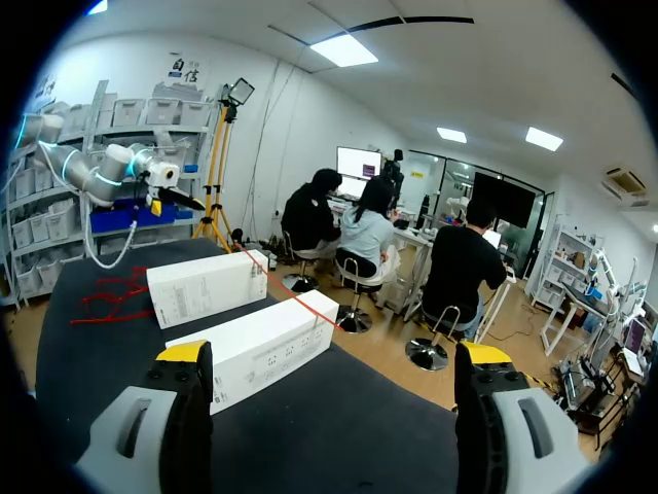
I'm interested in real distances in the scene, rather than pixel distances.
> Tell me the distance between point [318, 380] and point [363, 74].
I'd say 3.31 metres.
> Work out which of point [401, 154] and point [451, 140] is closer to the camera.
The closer one is point [401, 154].
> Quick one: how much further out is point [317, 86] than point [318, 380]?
By about 2.29 metres.
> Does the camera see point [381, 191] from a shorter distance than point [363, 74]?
yes
